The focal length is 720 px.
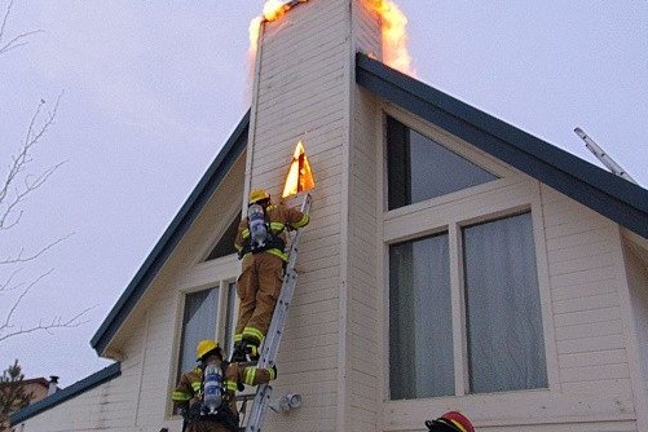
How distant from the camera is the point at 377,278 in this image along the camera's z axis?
312 inches

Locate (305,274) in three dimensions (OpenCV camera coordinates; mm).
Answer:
(-202, 654, 8014)

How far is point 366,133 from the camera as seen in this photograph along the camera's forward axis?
28.3ft

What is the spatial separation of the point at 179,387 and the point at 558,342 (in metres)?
3.57

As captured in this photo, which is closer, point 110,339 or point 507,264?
point 507,264

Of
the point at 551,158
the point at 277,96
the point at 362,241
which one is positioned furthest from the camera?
the point at 277,96

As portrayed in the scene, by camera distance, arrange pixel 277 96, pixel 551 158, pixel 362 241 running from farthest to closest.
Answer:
pixel 277 96, pixel 362 241, pixel 551 158

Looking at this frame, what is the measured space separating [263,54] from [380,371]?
195 inches

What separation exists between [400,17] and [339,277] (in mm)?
4173

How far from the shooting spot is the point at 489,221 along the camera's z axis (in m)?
7.44

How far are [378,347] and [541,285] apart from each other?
1838 millimetres

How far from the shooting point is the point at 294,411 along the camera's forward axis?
7377 mm

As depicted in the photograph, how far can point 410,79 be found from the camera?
8.07m

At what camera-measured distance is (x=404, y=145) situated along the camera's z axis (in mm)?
8638

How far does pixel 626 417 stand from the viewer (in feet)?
19.1

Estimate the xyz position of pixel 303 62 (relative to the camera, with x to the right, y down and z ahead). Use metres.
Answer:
(-0.27, -2.01, 9.46)

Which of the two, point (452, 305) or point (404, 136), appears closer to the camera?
point (452, 305)

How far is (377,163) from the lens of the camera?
8629 mm

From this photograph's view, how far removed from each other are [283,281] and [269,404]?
127cm

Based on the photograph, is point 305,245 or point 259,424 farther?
point 305,245

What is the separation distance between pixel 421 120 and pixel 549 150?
2.10 metres

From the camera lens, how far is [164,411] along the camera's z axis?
30.6 ft

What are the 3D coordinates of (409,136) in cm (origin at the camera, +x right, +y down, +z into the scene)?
(102, -95, 863)
